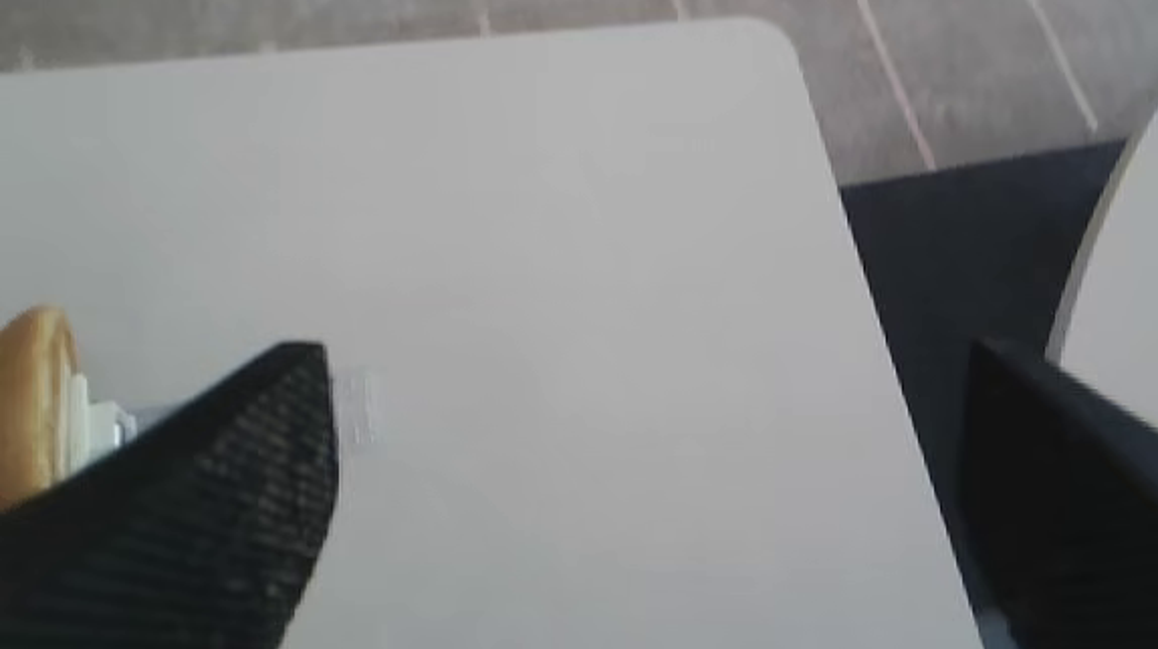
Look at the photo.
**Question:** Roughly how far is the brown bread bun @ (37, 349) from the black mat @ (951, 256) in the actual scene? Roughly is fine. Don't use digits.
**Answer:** one hundred twenty-three centimetres

